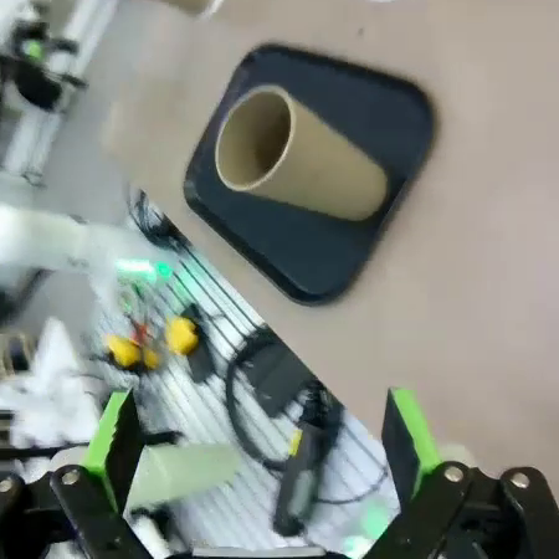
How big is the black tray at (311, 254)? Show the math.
Real span ≈ 26.1 cm
Opposite edges: (248, 258), (358, 66)
Span in the image = √((358 − 248)² + (258 − 66)²) = 221 px
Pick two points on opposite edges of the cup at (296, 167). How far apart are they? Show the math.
Real span ≈ 7.6 cm
Opposite edges: (272, 199), (329, 126)
Span in the image = √((329 − 272)² + (199 − 126)²) = 93 px
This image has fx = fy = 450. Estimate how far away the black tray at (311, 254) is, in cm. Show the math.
Depth = focal length × real span ÷ span in the image = 450 × 26.1 ÷ 221 = 53.1 cm
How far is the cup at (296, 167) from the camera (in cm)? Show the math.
Depth = focal length × real span ÷ span in the image = 450 × 7.6 ÷ 93 = 36.8 cm
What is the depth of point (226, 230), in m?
0.58
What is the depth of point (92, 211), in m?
2.85
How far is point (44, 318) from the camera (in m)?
3.22
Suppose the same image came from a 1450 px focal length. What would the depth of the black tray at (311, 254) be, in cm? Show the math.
Depth = focal length × real span ÷ span in the image = 1450 × 26.1 ÷ 221 = 171.2 cm
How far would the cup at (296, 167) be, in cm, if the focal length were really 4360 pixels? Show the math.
Depth = focal length × real span ÷ span in the image = 4360 × 7.6 ÷ 93 = 356.3 cm
